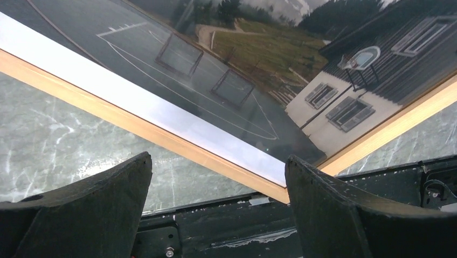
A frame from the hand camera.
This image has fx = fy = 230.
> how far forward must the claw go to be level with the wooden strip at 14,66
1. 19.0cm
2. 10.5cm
2
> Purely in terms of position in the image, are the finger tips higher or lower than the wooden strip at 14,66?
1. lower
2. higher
1
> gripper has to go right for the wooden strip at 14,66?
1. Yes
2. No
2
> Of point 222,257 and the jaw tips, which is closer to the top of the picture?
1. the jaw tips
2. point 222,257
1
